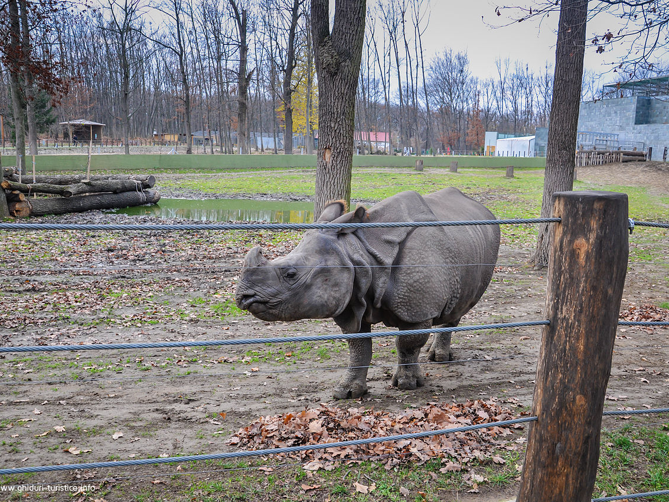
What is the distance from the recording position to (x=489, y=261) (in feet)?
22.4

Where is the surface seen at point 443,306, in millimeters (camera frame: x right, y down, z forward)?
(1133, 578, 5655)

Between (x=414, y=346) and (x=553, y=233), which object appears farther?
(x=414, y=346)

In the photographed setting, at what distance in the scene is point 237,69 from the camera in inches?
2085

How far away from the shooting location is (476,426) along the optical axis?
2.74 meters

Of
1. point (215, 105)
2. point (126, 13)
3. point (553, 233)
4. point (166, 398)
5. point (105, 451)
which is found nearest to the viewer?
point (553, 233)

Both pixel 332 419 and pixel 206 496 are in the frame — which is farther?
pixel 332 419

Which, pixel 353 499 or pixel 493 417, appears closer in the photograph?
pixel 353 499

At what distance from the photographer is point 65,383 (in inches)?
232

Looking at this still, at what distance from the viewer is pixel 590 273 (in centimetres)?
249

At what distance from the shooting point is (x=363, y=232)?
5.28 m

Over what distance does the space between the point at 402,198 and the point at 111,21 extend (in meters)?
54.1

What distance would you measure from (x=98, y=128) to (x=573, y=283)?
69.9m

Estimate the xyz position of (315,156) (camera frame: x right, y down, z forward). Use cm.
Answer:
(-143, -691, 4014)

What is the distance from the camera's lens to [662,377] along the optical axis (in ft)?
19.9

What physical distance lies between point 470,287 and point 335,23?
5.54 metres

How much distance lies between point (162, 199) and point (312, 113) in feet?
140

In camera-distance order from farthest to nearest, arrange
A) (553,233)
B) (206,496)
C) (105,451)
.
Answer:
(105,451) > (206,496) > (553,233)

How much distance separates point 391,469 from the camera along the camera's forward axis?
4.05 meters

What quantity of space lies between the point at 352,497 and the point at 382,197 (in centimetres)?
1960

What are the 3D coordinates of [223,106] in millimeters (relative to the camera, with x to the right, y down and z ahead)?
(-11842, -15412, 58483)

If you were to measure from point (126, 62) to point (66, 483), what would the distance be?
45322mm

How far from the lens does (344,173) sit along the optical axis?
9.69 m
